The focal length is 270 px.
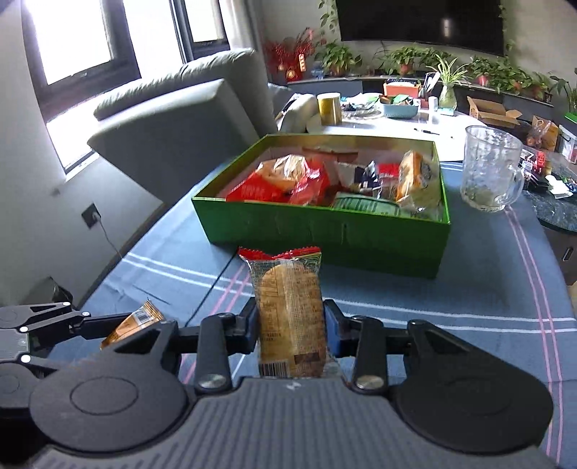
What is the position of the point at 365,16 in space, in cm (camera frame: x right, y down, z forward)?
(62.3, -187.5, 160.4)

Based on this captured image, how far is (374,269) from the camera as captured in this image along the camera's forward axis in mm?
243

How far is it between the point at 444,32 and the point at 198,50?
78.80 inches

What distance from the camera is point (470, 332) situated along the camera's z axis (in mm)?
174

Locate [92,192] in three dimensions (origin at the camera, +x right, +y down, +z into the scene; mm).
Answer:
(-847, -201, 900)

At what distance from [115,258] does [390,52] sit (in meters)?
2.501

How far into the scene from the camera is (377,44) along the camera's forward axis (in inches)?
70.49

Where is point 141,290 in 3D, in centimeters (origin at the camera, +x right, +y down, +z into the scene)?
(-17.7, 6.1, 27.8)

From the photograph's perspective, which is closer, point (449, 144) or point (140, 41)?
point (449, 144)

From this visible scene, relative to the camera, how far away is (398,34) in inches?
64.61

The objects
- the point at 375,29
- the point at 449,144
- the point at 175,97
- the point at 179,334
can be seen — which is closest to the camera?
the point at 179,334

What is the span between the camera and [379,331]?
0.263 ft

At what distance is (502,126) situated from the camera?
1.426 m

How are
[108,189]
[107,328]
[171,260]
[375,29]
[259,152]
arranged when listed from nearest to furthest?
[107,328] → [171,260] → [259,152] → [108,189] → [375,29]

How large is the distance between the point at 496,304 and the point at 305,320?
0.195 meters

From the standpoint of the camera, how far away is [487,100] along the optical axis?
1587 millimetres

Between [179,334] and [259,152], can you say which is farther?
[259,152]

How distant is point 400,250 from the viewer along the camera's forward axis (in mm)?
214

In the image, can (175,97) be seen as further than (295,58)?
No

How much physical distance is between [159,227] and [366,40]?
7.811ft

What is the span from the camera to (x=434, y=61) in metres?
1.617

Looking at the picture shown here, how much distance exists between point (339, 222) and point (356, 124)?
0.781m

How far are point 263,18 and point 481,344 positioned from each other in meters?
2.643
